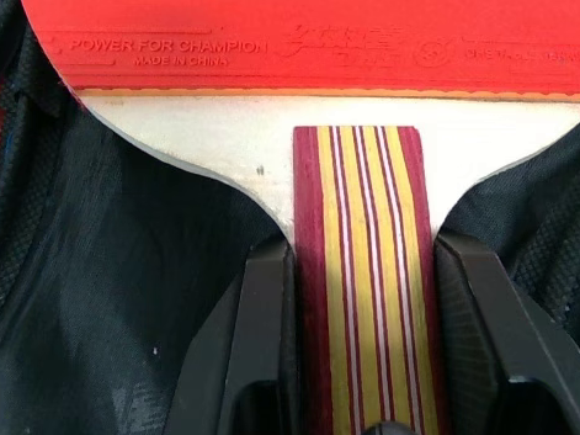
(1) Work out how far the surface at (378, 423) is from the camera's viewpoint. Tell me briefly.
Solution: Looks like 73 mm.
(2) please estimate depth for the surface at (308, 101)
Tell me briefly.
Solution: Maybe 99 mm.
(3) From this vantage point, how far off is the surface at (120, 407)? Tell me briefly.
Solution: Approximately 99 mm.
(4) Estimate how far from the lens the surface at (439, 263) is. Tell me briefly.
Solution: Somewhere near 84 mm.
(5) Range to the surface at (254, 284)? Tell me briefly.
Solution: The depth is 73 mm.
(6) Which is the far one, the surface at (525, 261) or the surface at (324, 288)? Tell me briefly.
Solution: It would be the surface at (525, 261).
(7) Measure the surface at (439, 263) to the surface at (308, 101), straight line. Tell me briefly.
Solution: I get 42 mm.
